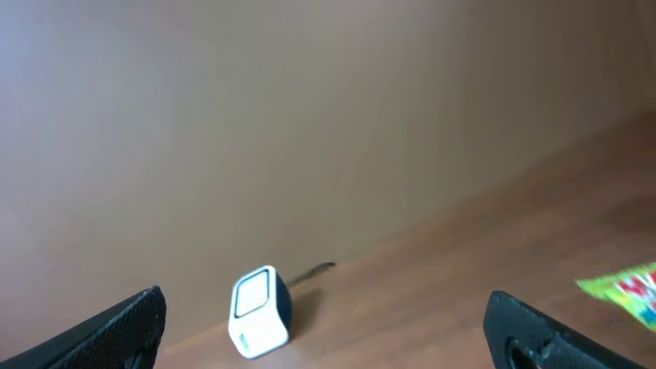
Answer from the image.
How far forward of the tool tip is the pale green packet near (625, 287), along the tool axis? (Unit: inches) A rough figure will do. Leave out the unit.
Answer:
5
State whether the pale green packet near (625, 287) appears left or right of the gripper.
Answer:
right
